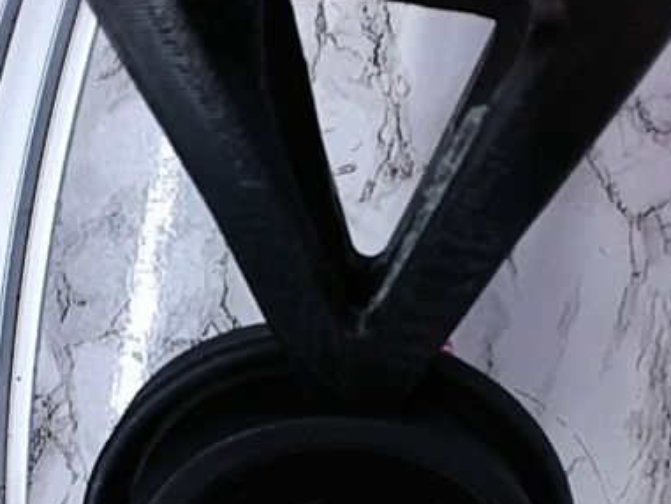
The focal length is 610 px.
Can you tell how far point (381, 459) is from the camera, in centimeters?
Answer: Approx. 8.2 cm
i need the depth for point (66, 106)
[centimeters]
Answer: Approx. 20.9 cm
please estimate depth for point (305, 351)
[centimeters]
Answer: Approx. 8.0 cm
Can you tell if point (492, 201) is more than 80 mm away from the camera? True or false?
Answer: False
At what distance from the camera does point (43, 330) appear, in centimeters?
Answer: Approx. 20.4 cm
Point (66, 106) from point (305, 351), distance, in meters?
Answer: Approx. 0.175 m
